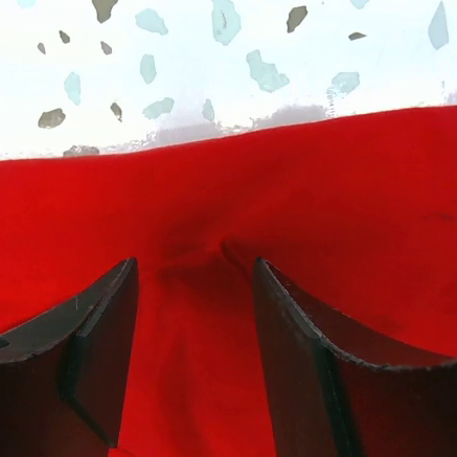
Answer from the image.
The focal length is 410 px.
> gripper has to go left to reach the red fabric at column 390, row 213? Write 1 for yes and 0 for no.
0
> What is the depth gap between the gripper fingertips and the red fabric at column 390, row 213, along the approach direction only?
2 cm
